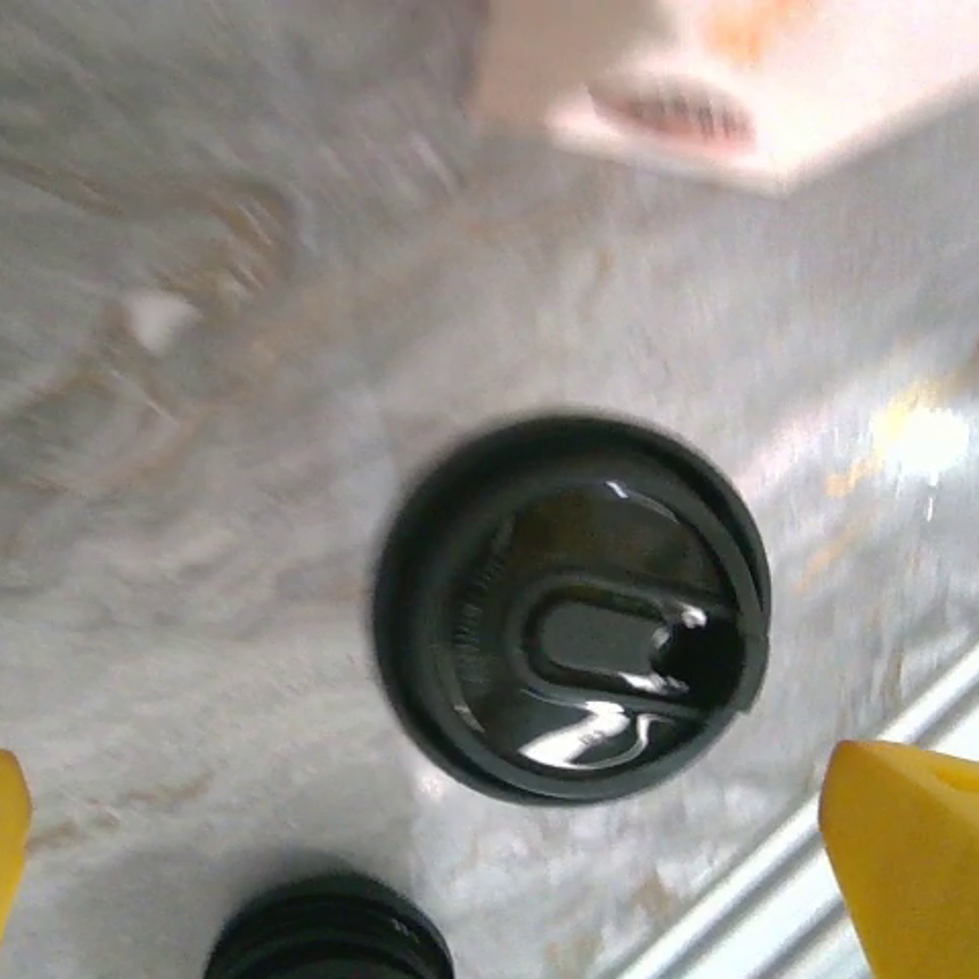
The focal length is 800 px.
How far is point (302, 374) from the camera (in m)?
0.273
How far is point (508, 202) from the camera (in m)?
0.269
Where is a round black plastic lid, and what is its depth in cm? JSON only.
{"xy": [572, 610], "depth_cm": 16.1}
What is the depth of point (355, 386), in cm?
27.4
